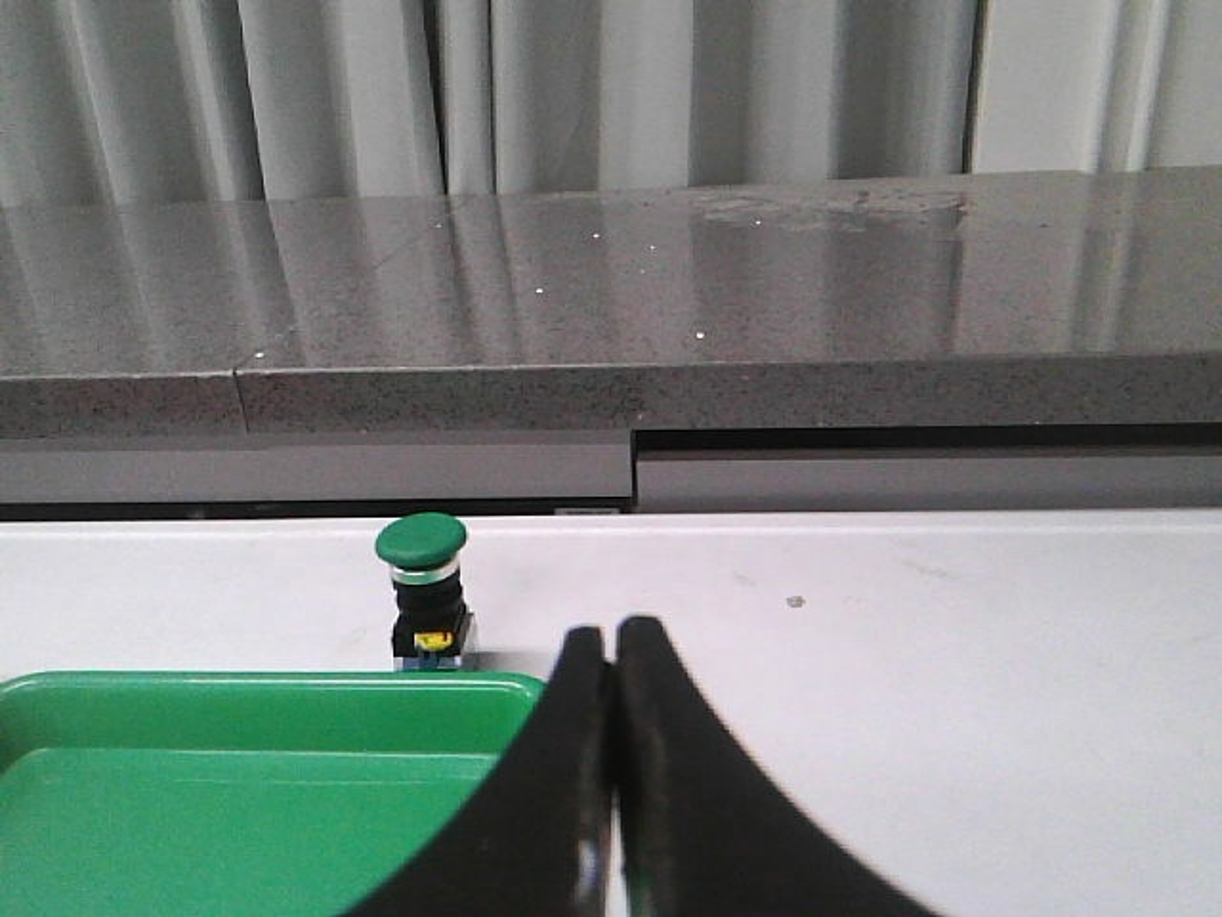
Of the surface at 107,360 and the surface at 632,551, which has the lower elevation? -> the surface at 632,551
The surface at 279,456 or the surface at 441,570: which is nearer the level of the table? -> the surface at 279,456
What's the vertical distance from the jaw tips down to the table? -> 20 cm
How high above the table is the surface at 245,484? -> 2 cm
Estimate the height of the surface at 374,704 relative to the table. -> 2 cm
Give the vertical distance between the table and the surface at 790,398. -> 8 cm
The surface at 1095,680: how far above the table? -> 0 cm
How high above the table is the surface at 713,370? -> 9 cm
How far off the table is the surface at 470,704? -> 2 cm
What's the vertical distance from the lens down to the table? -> 27 cm
